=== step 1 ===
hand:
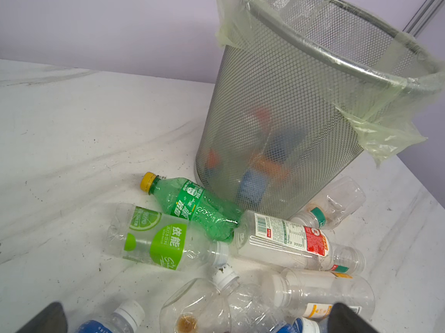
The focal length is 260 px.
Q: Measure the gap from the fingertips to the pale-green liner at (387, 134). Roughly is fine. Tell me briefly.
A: About 28 centimetres from the pale-green liner at (387, 134).
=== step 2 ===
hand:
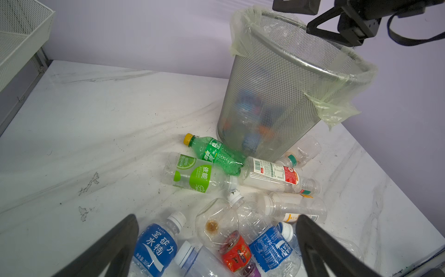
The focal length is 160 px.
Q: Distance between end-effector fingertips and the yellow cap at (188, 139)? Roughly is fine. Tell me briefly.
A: 31 centimetres, roughly.
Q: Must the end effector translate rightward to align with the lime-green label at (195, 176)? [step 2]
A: No.
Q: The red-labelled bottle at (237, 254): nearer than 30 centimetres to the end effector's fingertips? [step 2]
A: Yes.
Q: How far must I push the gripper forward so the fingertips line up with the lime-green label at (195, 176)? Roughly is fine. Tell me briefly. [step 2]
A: 19 centimetres along the approach axis.
